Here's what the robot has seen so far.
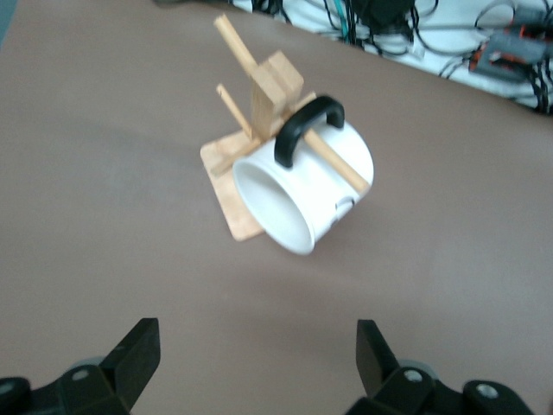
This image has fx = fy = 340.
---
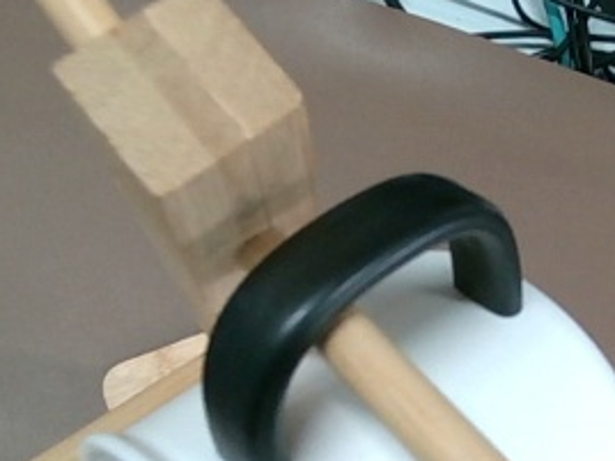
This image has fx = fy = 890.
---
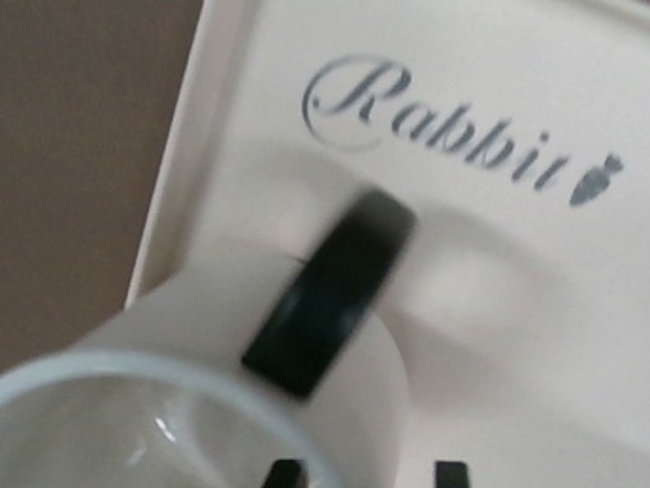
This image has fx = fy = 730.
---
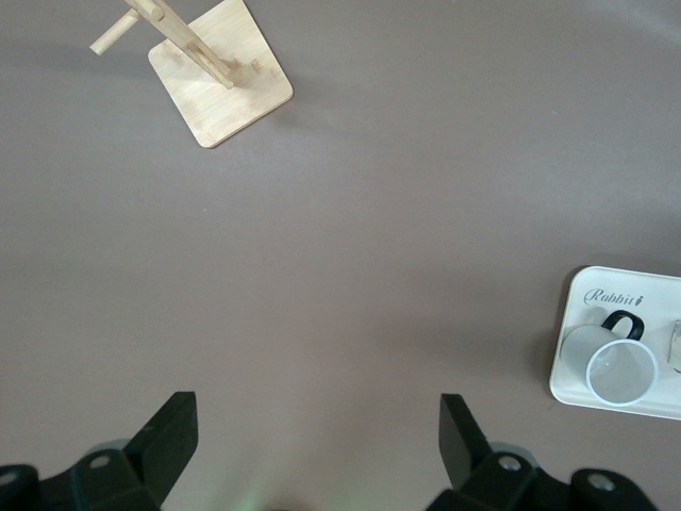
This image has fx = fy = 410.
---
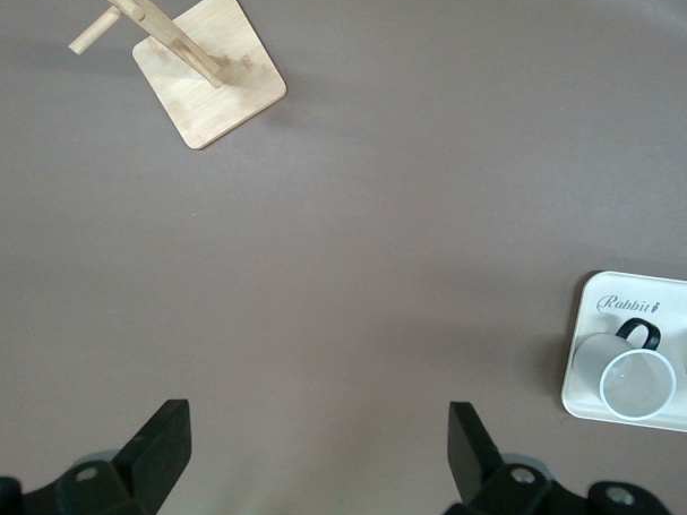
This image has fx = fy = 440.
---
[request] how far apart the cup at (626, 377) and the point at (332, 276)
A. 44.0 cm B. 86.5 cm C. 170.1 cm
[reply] A
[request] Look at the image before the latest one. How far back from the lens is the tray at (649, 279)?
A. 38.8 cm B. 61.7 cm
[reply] B
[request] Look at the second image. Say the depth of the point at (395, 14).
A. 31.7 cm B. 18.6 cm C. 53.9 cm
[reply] C
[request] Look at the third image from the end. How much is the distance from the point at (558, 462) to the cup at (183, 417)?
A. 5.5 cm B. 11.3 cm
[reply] B
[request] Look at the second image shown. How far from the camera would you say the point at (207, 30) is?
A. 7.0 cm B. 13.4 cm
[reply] B
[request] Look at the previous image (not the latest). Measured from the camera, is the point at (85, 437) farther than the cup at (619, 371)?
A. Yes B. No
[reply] A
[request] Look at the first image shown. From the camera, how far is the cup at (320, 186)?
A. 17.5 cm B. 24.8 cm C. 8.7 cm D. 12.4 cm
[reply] B
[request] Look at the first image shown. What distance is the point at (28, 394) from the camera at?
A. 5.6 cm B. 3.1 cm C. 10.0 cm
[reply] C
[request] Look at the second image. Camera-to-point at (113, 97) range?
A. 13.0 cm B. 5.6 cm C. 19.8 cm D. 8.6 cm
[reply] A
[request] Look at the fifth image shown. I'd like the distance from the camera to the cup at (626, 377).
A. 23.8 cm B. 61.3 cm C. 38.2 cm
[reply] B
